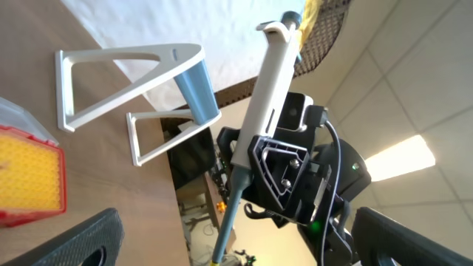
Input: I need to center on the pipette at pixel column 269, row 88. Shift left or right?
Output: right
Input: What's the approach distance from the fingertips to the tip box at pixel column 26, row 174?
Output: approximately 11.7 cm
Input: If the hand keeps moving straight where it points, how far until the fingertips are level with the pipette at pixel column 269, row 88?
Output: approximately 11.8 cm
